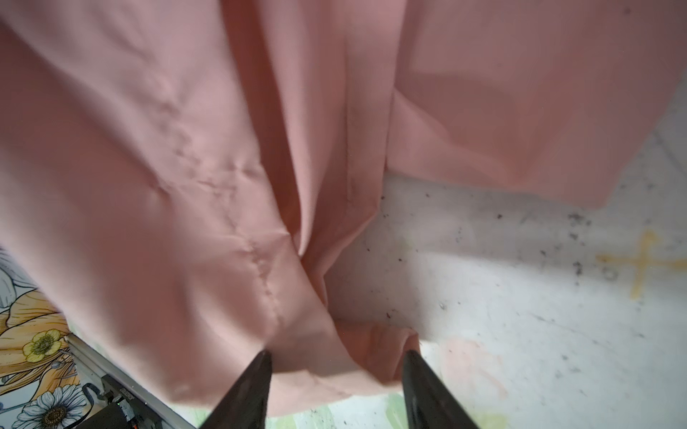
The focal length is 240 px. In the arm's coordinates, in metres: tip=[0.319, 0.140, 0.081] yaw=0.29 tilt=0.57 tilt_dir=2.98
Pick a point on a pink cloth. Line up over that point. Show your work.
Pink cloth: at (199, 126)
Going straight down, the gripper lands at: (388, 289)
Offset right in the picture ≈ -0.016 m
Offset up in the picture ≈ 0.079 m
Picture right, in the arm's axes = (cos(yaw), sin(yaw)) = (cos(0.29), sin(0.29)) = (0.958, 0.286)
Picture up, in the arm's axes = (-sin(yaw), cos(yaw)) = (-0.286, 0.958)
Move = offset right × picture right + offset up × picture up = -0.016 × (0.958, 0.286) + 0.079 × (-0.286, 0.958) = (-0.038, 0.071) m
Goal = tip + move = (0.319, 0.140) + (-0.038, 0.071) = (0.281, 0.211) m
Length of the move = √((-0.038)² + 0.071²) = 0.081 m
Already lined up (within 0.02 m)? 0.081 ≥ 0.02, so no
